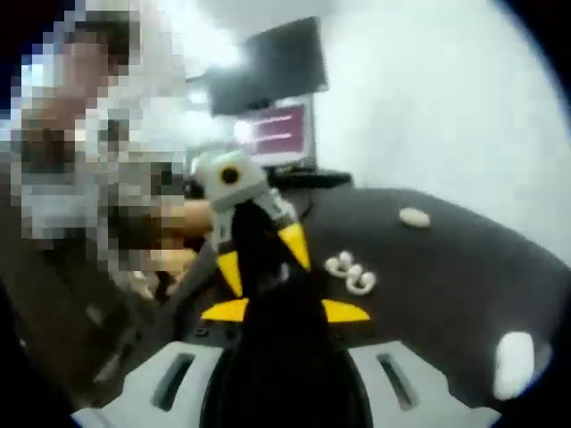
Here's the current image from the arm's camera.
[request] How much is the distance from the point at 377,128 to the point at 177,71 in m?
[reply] Around 2.65 m.
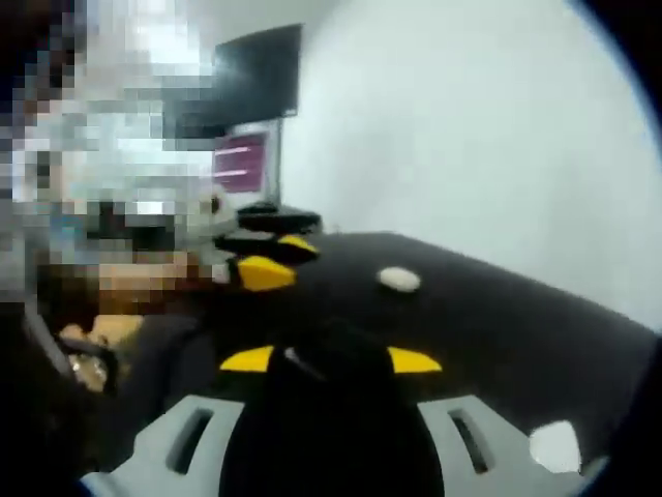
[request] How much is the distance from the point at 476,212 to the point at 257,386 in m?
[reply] Around 0.59 m.
